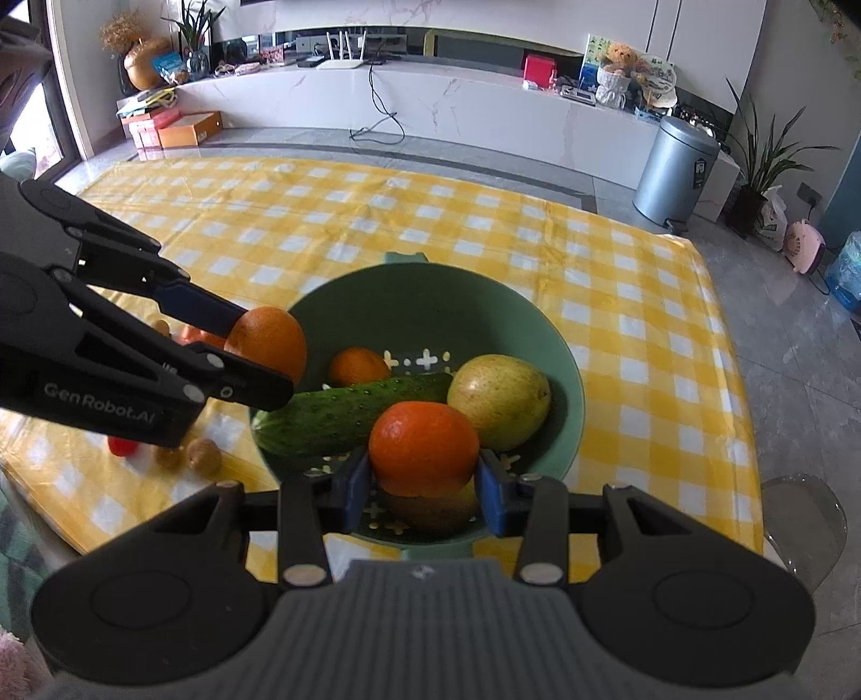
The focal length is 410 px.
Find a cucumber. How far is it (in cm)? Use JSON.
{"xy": [345, 412], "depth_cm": 21.3}
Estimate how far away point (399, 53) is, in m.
1.480
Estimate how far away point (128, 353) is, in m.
0.087
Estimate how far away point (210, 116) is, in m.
1.607
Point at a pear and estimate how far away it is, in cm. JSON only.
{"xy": [501, 401], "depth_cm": 23.9}
